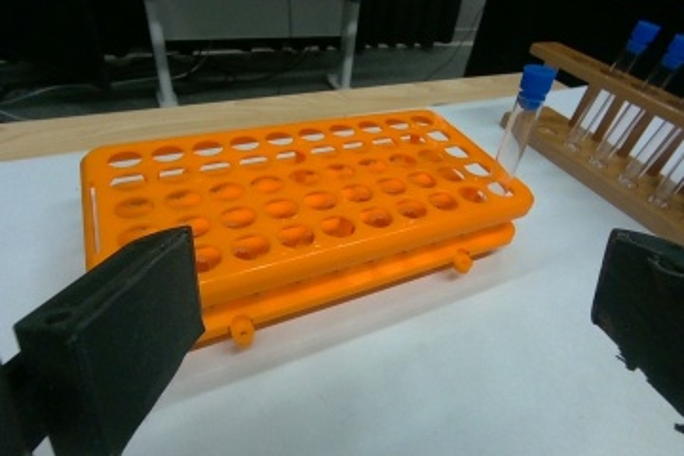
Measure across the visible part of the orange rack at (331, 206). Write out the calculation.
Physical size ≈ 23.8 cm
Opposite edges: (85, 255), (531, 205)
Apparent size = √((531 − 85)² + (255 − 205)²) = 449 px
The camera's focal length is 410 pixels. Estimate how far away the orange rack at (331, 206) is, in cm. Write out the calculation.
Depth = focal length × physical size ÷ apparent size = 410 × 23.8 ÷ 449 = 21.7 cm
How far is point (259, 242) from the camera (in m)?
0.197
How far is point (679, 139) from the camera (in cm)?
34.6
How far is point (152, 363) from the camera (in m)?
0.072
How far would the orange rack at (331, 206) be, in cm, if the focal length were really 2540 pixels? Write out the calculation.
Depth = focal length × physical size ÷ apparent size = 2540 × 23.8 ÷ 449 = 134.6 cm
